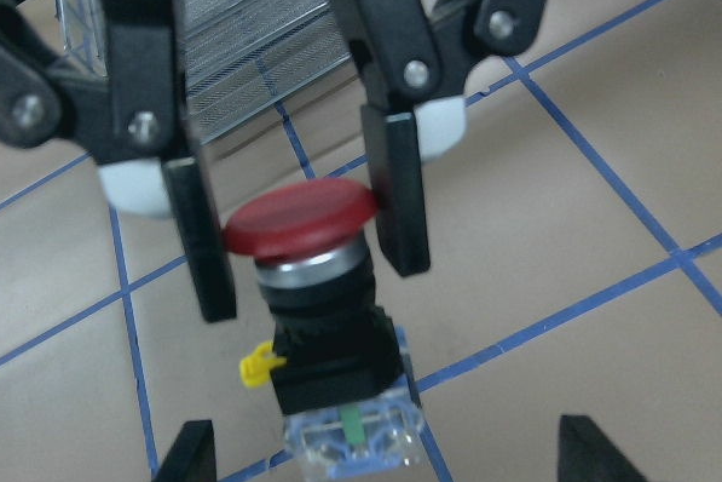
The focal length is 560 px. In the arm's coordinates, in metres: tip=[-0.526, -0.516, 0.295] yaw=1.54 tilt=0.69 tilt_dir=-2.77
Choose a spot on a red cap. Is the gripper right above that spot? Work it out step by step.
Red cap: at (299, 221)
Where the gripper would land: (384, 431)
Error right in the image ≈ -0.007 m
Error up in the image ≈ 0.045 m
Image right, in the arm's axes = (cos(yaw), sin(yaw)) = (cos(1.54), sin(1.54)) = (0.031, 1.000)
Image up, in the arm's axes = (-sin(yaw), cos(yaw)) = (-1.000, 0.031)
Move = error right × image right + error up × image up = -0.007 × (0.031, 1.000) + 0.045 × (-1.000, 0.031) = (-0.045, -0.006) m
Target = tip + move = (-0.526, -0.516) + (-0.045, -0.006) = (-0.571, -0.522) m
Length of the move = √((-0.045)² + (-0.006)²) = 0.045 m
Lined up (within 0.02 m)? 0.045 ≥ 0.02, so no
